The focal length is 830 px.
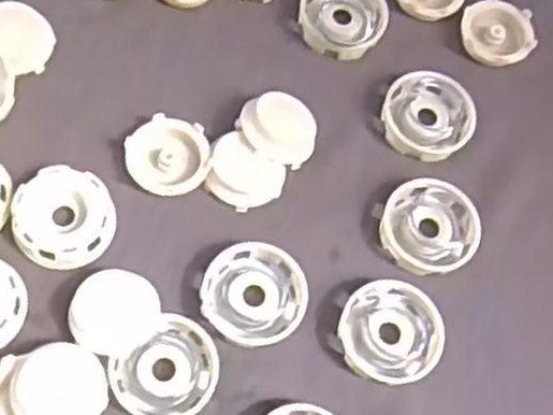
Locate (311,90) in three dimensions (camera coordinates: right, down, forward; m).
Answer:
(0.024, -0.079, 0.568)

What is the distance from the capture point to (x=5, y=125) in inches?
20.61

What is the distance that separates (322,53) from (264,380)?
22.9 cm

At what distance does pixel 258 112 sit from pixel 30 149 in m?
0.146

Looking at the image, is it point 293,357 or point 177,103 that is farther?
point 177,103

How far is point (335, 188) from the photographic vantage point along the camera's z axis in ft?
1.772

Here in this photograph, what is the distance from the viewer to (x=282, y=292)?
501 millimetres

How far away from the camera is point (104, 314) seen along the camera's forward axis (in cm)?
48.0

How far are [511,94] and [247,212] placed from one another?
0.208m

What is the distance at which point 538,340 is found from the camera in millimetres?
518

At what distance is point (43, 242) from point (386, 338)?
0.211m

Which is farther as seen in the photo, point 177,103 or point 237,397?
point 177,103

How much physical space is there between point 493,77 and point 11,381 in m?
0.377

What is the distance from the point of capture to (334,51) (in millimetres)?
579

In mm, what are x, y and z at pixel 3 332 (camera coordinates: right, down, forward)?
(-157, 72, 474)

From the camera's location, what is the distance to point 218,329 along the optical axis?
49.0 cm

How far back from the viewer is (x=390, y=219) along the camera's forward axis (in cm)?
53.1

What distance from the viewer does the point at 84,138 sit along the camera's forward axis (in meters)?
0.534

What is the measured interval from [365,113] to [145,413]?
0.804 ft

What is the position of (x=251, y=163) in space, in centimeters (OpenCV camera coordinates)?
(-1.6, -2.7, 52.1)
